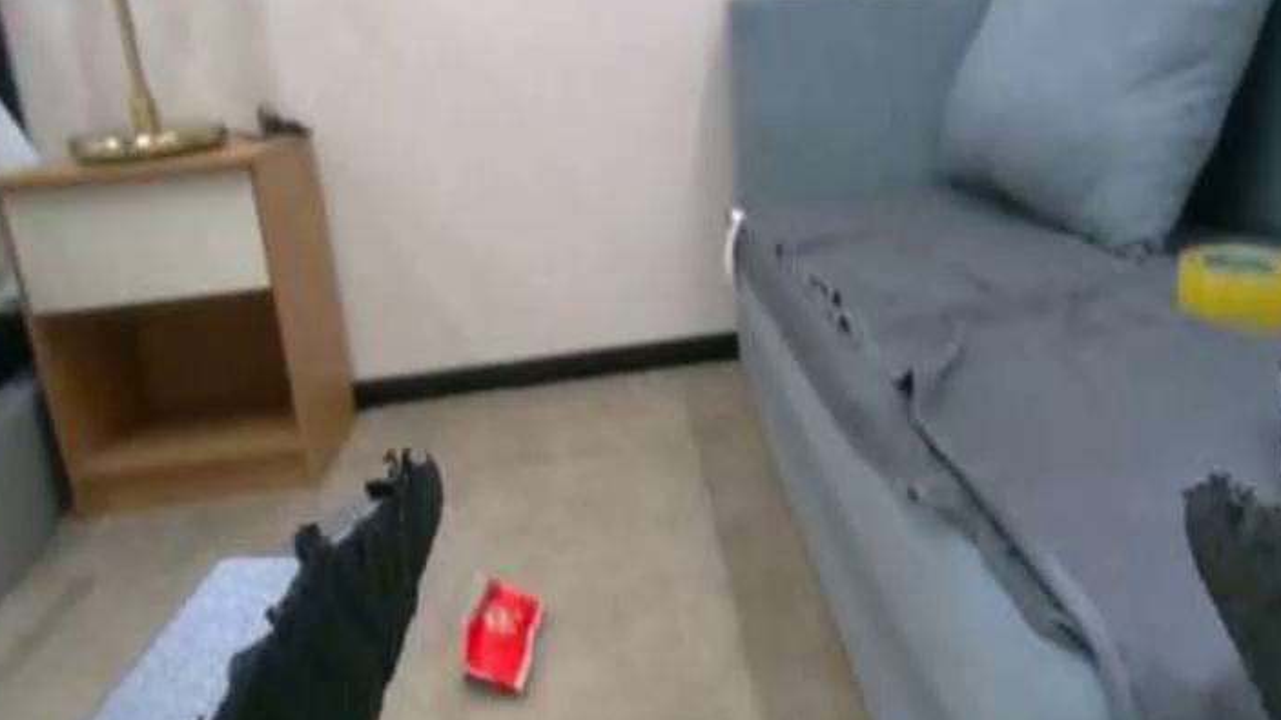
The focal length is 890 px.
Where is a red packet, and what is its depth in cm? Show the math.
Pixel: (503, 637)
Edges: (466, 629), (535, 645)
Span in pixels = √((535 - 466)² + (645 - 629)²) = 71 px
Actual span ≈ 8.9 cm
Distance from the camera = focal length · actual span / span in pixels = 890 · 8.9 / 71 = 111.6 cm
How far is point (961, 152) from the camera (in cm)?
155.8
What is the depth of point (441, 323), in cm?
185.4
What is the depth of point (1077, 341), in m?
0.890
